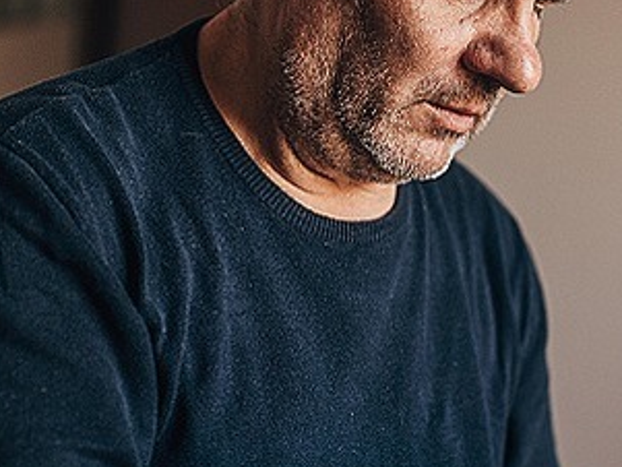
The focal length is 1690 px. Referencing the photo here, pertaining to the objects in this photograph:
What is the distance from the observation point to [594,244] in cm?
342

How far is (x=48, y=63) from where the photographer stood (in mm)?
4891

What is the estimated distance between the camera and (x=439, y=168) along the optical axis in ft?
4.19

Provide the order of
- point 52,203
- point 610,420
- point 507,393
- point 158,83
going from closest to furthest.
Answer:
1. point 52,203
2. point 158,83
3. point 507,393
4. point 610,420

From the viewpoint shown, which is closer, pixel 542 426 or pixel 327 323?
pixel 327 323

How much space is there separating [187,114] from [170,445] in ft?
0.83

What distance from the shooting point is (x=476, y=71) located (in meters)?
1.24

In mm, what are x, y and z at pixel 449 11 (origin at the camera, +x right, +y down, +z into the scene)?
(101, -162, 1231)

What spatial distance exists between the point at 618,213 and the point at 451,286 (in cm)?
203

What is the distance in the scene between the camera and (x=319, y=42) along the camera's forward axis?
4.14ft

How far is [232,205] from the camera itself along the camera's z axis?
1.24 meters

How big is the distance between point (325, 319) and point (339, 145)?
0.43 feet

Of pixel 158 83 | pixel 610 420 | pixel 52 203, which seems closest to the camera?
pixel 52 203

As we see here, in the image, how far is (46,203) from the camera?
1.06 m

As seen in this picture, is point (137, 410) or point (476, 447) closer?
point (137, 410)

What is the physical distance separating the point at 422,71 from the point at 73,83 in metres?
0.25

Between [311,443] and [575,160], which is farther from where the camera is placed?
[575,160]

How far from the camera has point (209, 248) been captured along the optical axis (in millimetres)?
1196

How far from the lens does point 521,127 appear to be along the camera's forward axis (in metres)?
3.57

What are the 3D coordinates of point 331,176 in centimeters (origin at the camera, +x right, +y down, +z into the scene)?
(2, -4, 131)

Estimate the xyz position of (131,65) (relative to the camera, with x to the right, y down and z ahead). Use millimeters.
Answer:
(-134, -126, 1270)

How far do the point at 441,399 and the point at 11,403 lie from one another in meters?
0.46

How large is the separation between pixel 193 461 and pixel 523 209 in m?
2.48
